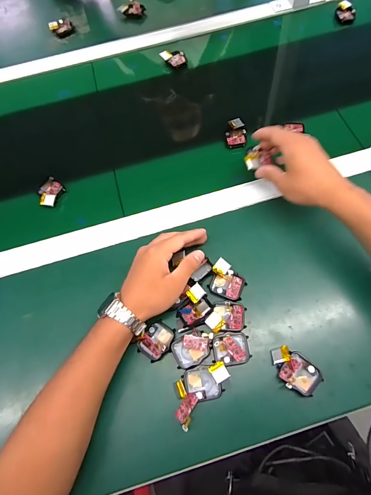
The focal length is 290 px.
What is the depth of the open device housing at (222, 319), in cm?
38.1
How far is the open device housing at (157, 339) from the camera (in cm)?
37.1
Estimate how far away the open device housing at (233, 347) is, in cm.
36.8
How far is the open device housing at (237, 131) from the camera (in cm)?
51.2
